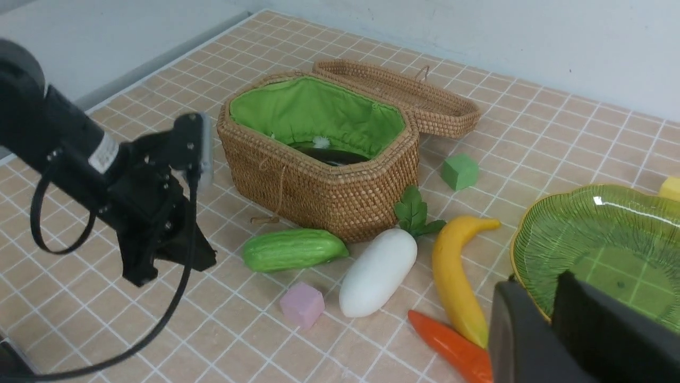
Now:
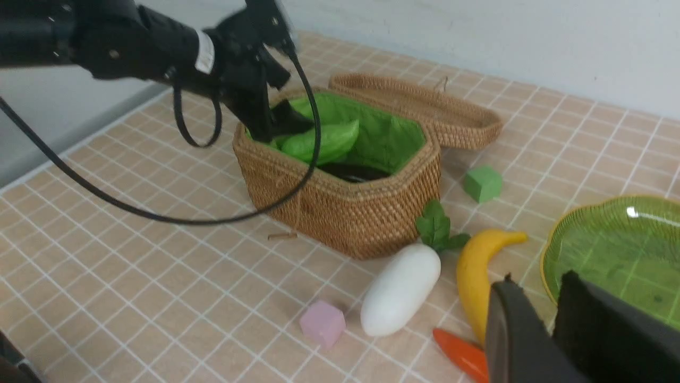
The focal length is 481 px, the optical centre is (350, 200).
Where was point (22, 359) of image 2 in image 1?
[4, 338]
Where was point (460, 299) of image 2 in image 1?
[434, 283]
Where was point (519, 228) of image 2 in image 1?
[493, 215]
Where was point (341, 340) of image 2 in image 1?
[319, 321]
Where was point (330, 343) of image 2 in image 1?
[309, 323]
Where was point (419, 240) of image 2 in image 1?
[397, 225]
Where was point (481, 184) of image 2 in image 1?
[458, 172]
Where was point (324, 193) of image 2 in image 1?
[306, 175]
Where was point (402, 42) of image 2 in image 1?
[385, 31]
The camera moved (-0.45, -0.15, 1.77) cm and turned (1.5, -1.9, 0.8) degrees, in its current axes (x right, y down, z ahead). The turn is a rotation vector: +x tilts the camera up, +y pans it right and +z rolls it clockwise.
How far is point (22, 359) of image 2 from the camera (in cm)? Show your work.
In image 1: (4, 338)
Lens distortion: small
With the camera's turn undone = (4, 338) rotated by (-1.5, 1.9, -0.8) degrees = (27, 353)
Disparity in y = 353 − 359 = -6 px, too small to triangulate
Estimated depth ≈ 56.4 cm
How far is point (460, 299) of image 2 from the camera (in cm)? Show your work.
In image 1: (434, 283)
Lens distortion: small
With the camera's turn undone = (434, 283) rotated by (-1.5, 1.9, -0.8) degrees = (452, 295)
Disparity in x = 452 − 460 = -8 px, too small to triangulate
Estimated depth ≈ 53.9 cm
